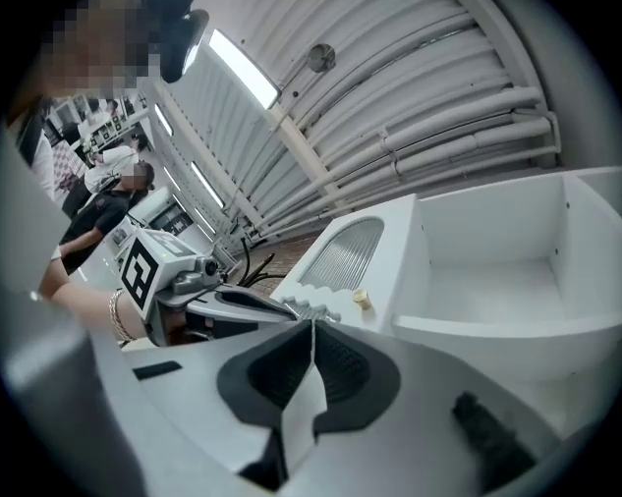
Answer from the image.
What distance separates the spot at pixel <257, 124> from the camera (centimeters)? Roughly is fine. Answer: I'd estimate 149 centimeters.
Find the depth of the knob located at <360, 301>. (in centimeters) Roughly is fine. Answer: That's 17 centimeters.
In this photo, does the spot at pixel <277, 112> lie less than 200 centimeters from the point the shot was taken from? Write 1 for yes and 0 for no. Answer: 1
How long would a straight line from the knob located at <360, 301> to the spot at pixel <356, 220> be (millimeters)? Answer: Roughly 318 millimeters.
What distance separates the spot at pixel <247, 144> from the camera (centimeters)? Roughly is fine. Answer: About 184 centimeters.
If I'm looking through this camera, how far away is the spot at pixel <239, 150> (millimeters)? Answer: Around 2012 millimeters.
